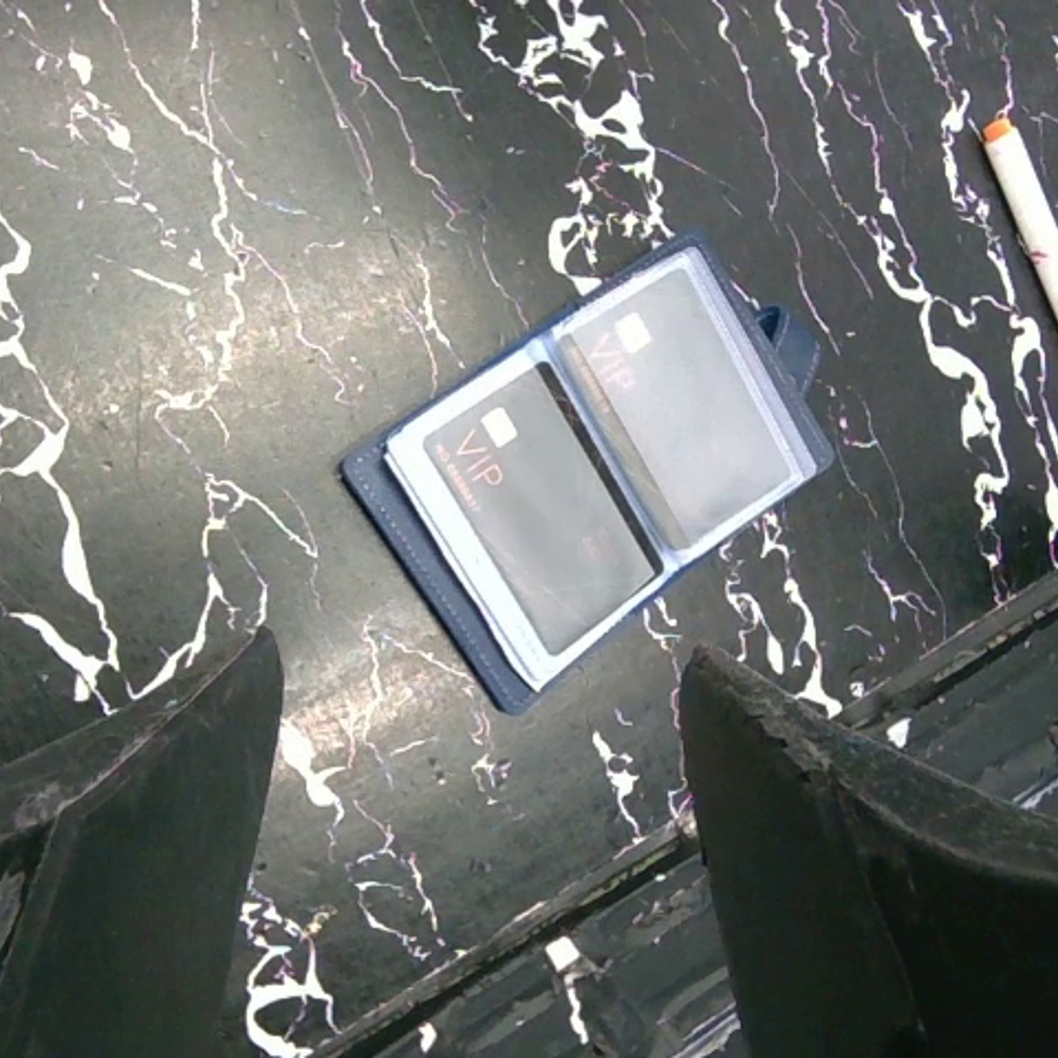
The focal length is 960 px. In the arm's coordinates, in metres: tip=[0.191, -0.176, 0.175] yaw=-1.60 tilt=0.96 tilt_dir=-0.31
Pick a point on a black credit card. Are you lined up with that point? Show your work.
Black credit card: pixel (514, 452)
Going straight down, the gripper lands at: (286, 608)
Error right in the picture ~ 0.071 m
Error up in the picture ~ 0.051 m
Picture right, in the arm's axes = (cos(yaw), sin(yaw)) = (cos(-1.60), sin(-1.60)) = (-0.029, -1.000)
Picture up, in the arm's axes = (-sin(yaw), cos(yaw)) = (1.000, -0.029)
Move = error right * picture right + error up * picture up = 0.071 * (-0.029, -1.000) + 0.051 * (1.000, -0.029) = (0.049, -0.072) m
Target = tip + move = (0.191, -0.176) + (0.049, -0.072) = (0.240, -0.248) m
Distance to move = sqrt(0.049**2 + (-0.072)**2) = 0.087 m
Lined up (within 0.02 m)? 0.087 >= 0.02, so no
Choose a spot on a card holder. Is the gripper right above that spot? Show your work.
Card holder: pixel (585, 468)
Going straight down, the gripper lands at: (286, 608)
Error right in the picture ~ 0.097 m
Error up in the picture ~ 0.047 m
Picture right, in the arm's axes = (cos(yaw), sin(yaw)) = (cos(-1.60), sin(-1.60)) = (-0.029, -1.000)
Picture up, in the arm's axes = (-sin(yaw), cos(yaw)) = (1.000, -0.029)
Move = error right * picture right + error up * picture up = 0.097 * (-0.029, -1.000) + 0.047 * (1.000, -0.029) = (0.044, -0.098) m
Target = tip + move = (0.191, -0.176) + (0.044, -0.098) = (0.235, -0.274) m
Distance to move = sqrt(0.044**2 + (-0.098)**2) = 0.107 m
Lined up (within 0.02 m)? 0.107 >= 0.02, so no
